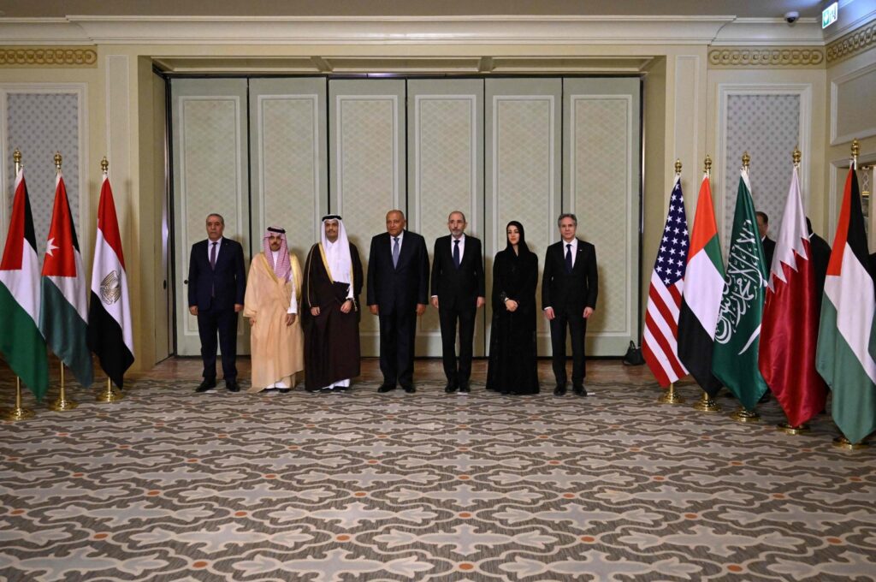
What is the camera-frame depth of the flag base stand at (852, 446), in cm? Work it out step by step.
Opposite edges: (832, 442), (870, 445)
Real span across the view ≈ 25.2 cm
Span in the image = sqrt((870 - 832)^2 + (445 - 442)^2) = 38 px
Focal length ≈ 830 px
Depth = focal length * real span / span in the image = 830 * 25.2 / 38 = 550.4 cm
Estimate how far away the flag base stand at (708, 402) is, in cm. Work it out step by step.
Opposite edges: (699, 399), (718, 411)
Real span across the view ≈ 17.8 cm
Span in the image = sqrt((718 - 699)^2 + (411 - 399)^2) = 22 px
Depth = focal length * real span / span in the image = 830 * 17.8 / 22 = 671.5 cm
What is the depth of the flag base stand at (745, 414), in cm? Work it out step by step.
Opposite edges: (733, 412), (758, 420)
Real span across the view ≈ 20.1 cm
Span in the image = sqrt((758 - 733)^2 + (420 - 412)^2) = 26 px
Depth = focal length * real span / span in the image = 830 * 20.1 / 26 = 641.7 cm
